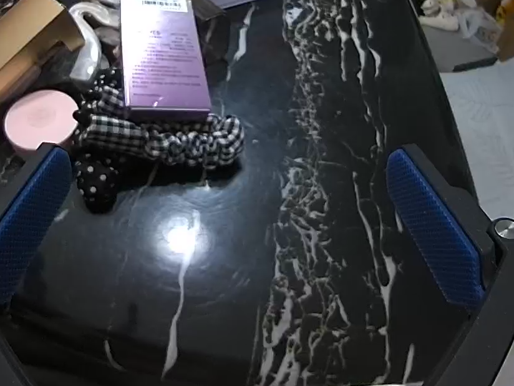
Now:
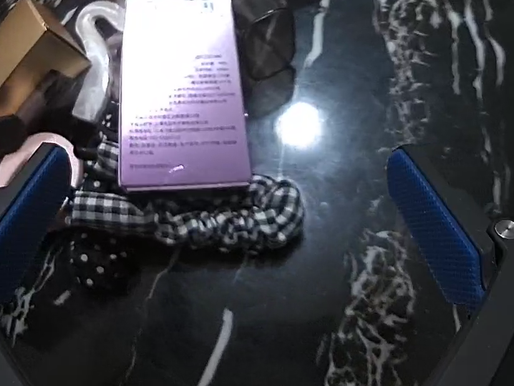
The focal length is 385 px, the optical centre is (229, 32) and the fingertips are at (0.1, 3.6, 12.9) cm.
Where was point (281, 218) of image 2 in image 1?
[231, 136]
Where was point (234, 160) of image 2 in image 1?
[199, 95]
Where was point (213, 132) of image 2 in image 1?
[185, 78]
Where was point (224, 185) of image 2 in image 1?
[193, 110]
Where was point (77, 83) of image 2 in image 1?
[73, 56]
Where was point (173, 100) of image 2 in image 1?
[158, 57]
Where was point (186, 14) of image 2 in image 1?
[163, 7]
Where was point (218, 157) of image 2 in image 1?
[189, 93]
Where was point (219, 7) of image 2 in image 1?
[184, 6]
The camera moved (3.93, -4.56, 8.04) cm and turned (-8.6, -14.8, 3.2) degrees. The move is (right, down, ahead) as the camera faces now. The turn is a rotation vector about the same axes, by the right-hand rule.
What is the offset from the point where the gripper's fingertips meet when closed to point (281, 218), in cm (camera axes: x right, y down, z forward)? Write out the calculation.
Same point in image 1: (231, 136)
Lens distortion: too large to triangulate
Depth by eye ≈ 13.5 cm
Right of the camera ≈ 2.0 cm
Down from the camera ≈ 7.2 cm
From the fingertips = (right, down, depth) - fingertips = (2.0, 7.2, 13.5) - (0.1, 3.6, 12.9) = (1.9, 3.6, 0.6) cm
Is that point where the fingertips would close? no
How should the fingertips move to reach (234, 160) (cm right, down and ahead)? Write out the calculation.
Same point in image 1: (199, 95)
Lens distortion: small
With the camera's turn undone = (199, 95) rotated by (8.6, 14.8, -3.2) degrees = (301, 36)
Shift in y = 36 - 160 = -124 px
Pixels from centre = 36 - 32 = 4 px
Depth = (focal length · move down - pixels from centre · move ahead) / shift = (385 · (-4.56) - 4 · 8.04) / (-124) = (-1755.6 - 32.16) / (-124) = -1787.76 / (-124) = 14.4 cm
Right of the camera ≈ 0.2 cm
Down from the camera ≈ 5.0 cm
From the fingertips = (right, down, depth) - fingertips = (0.2, 5.0, 14.4) - (0.1, 3.6, 12.9) = (0.1, 1.4, 1.5) cm
Is that point where the fingertips would close? maybe
